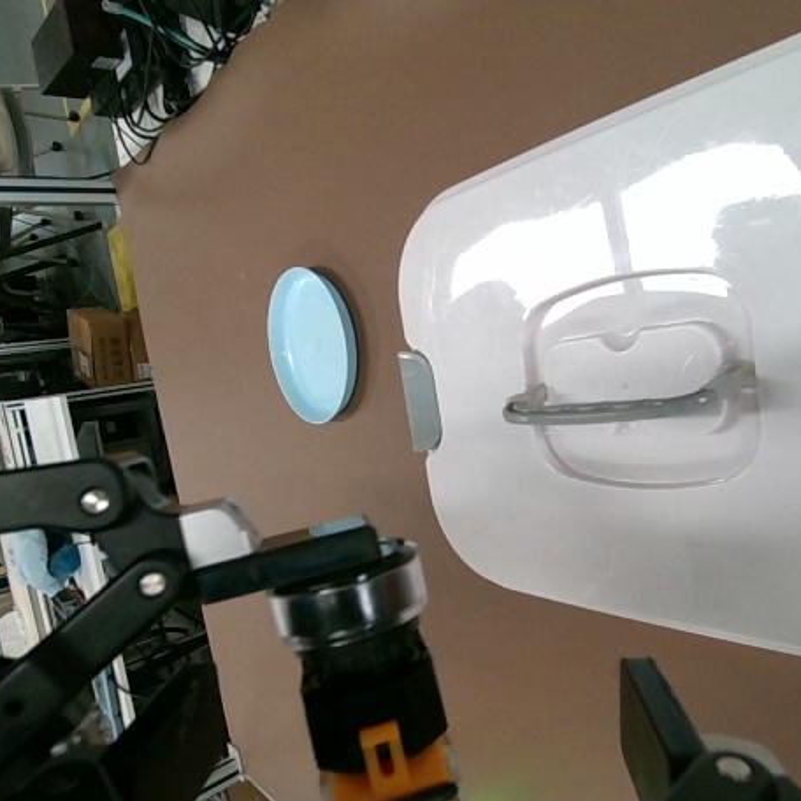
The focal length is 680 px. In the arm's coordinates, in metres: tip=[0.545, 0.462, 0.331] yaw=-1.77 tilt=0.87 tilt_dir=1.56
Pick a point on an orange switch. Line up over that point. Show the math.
Orange switch: pixel (366, 675)
Where the gripper would land: (419, 671)
Offset right in the image ≈ 0.002 m
Offset up in the image ≈ 0.006 m
Image right, in the arm's axes = (cos(yaw), sin(yaw)) = (cos(-1.77), sin(-1.77)) = (-0.198, -0.980)
Image up, in the arm's axes = (-sin(yaw), cos(yaw)) = (0.980, -0.198)
Move = offset right · image right + offset up · image up = 0.002 · (-0.198, -0.980) + 0.006 · (0.980, -0.198) = (0.005, -0.003) m
Target = tip + move = (0.545, 0.462) + (0.005, -0.003) = (0.550, 0.459) m
Length of the move = √(0.005² + (-0.003)²) = 0.006 m
Lined up to begin with (within 0.02 m)? 0.006 < 0.02, so yes
